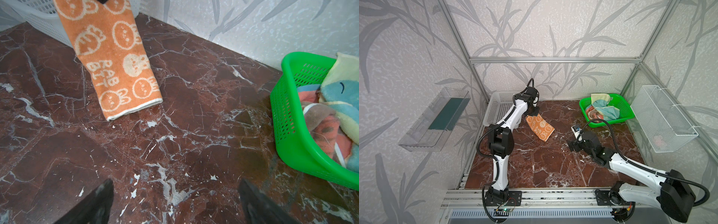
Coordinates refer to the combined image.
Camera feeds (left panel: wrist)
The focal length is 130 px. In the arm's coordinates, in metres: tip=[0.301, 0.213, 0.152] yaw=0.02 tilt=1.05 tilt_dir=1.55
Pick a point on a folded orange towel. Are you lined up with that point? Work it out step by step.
Folded orange towel: pixel (116, 64)
Spot straight below the gripper: (167, 194)
Offset right in the image ≈ -0.115 m
Offset up in the image ≈ 0.219 m
Image right, in the arm's axes = (cos(yaw), sin(yaw)) = (cos(0.02), sin(0.02)) = (1.000, 0.020)
Image up, in the arm's axes = (-sin(yaw), cos(yaw)) = (-0.020, 1.000)
Move = offset right * image right + offset up * image up = -0.115 * (1.000, 0.020) + 0.219 * (-0.020, 1.000) = (-0.119, 0.217) m
Target = tip + move = (0.301, 0.213) + (-0.119, 0.217) = (0.182, 0.430) m
Length of the move = sqrt((-0.119)^2 + 0.217^2) = 0.247 m
Lined up (within 0.02 m)? 0.247 >= 0.02, so no
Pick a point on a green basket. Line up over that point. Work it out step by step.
Green basket: pixel (287, 135)
Spot straight below the gripper: (167, 194)
Offset right in the image ≈ 0.218 m
Offset up in the image ≈ 0.083 m
Image right, in the arm's axes = (cos(yaw), sin(yaw)) = (cos(0.02), sin(0.02)) = (1.000, 0.020)
Image up, in the arm's axes = (-sin(yaw), cos(yaw)) = (-0.020, 1.000)
Move = offset right * image right + offset up * image up = 0.218 * (1.000, 0.020) + 0.083 * (-0.020, 1.000) = (0.216, 0.087) m
Target = tip + move = (0.301, 0.213) + (0.216, 0.087) = (0.517, 0.300) m
Length of the move = sqrt(0.216^2 + 0.087^2) = 0.233 m
Lined up to begin with (within 0.02 m)? 0.233 >= 0.02, so no
